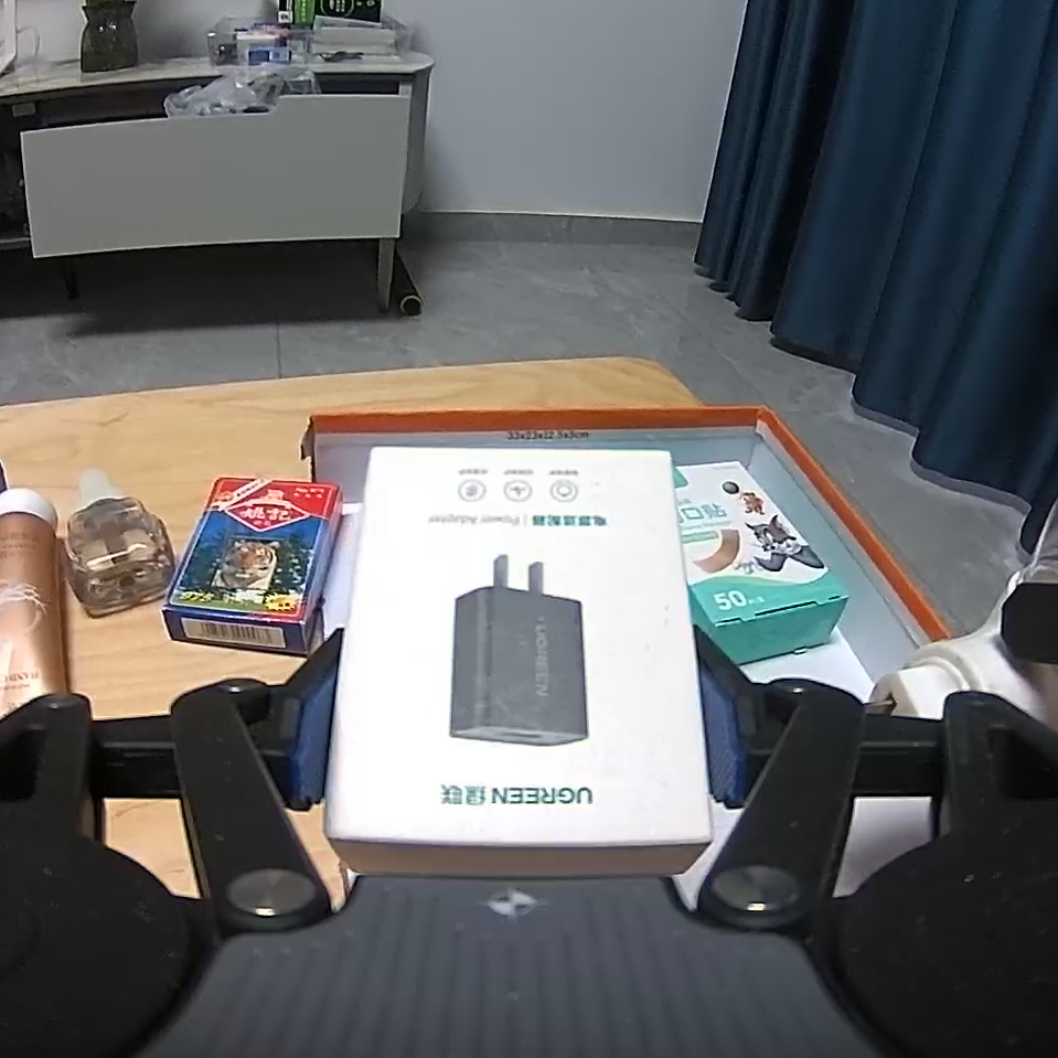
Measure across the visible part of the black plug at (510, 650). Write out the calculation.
Physical size ≈ 1.7 cm
Endpoints: (453, 650), (583, 650)
Size in the image = 583 - 453 = 130 px
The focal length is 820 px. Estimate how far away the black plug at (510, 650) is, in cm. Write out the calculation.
Distance from the camera = focal length · physical size / size in the image = 820 · 1.7 / 130 = 10.7 cm
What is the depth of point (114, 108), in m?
1.073
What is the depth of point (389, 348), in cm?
131.6
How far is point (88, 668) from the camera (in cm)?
27.5
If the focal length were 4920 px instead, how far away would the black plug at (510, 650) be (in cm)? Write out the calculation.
Distance from the camera = focal length · physical size / size in the image = 4920 · 1.7 / 130 = 64.3 cm
